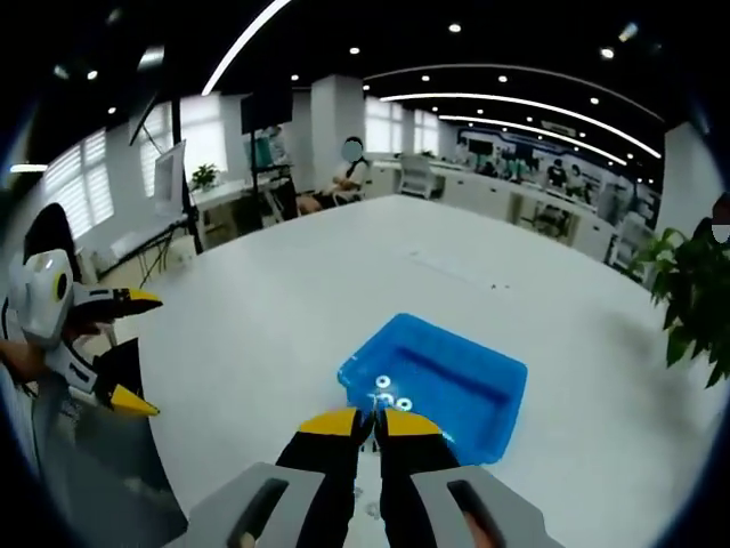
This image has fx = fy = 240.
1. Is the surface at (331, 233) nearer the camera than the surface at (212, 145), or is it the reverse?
surface at (331, 233)
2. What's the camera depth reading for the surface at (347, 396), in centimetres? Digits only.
24.5
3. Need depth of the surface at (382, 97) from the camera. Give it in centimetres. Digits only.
414.0
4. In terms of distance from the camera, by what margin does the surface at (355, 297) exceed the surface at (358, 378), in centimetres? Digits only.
16.4
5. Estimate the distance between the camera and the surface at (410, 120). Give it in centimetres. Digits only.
490.4
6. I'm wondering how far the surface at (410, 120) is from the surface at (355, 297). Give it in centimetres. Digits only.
635.7
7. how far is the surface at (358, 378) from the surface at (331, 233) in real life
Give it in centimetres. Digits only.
50.9
